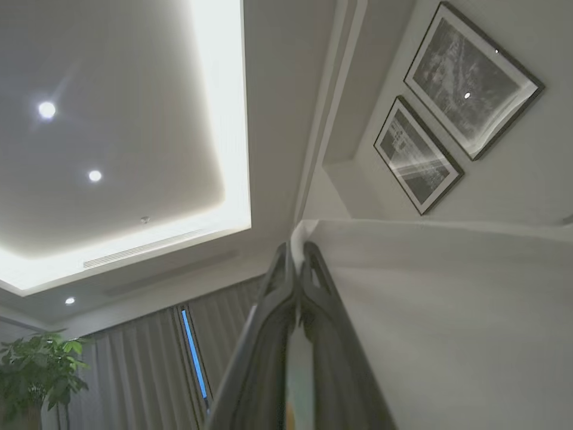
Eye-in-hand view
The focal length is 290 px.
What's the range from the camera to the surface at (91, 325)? About 10.5 ft from the camera.
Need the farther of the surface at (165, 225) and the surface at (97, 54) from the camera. Farther: the surface at (165, 225)
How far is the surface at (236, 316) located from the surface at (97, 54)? The distance is about 9.4 ft.
